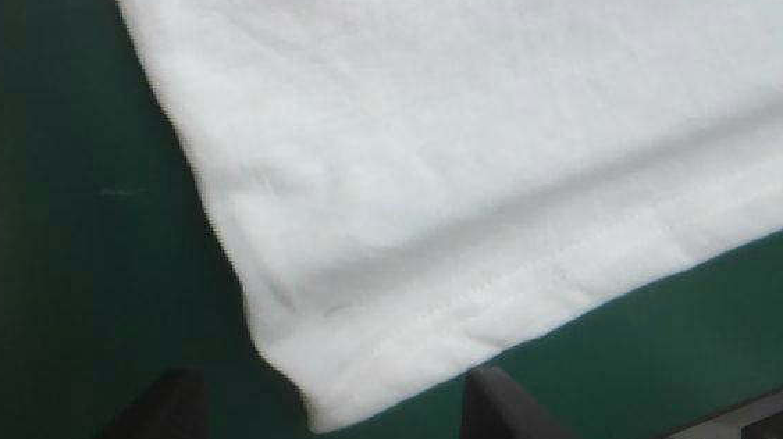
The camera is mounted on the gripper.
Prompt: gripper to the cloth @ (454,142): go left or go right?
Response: right

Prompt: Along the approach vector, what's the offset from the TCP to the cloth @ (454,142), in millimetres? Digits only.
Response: 63

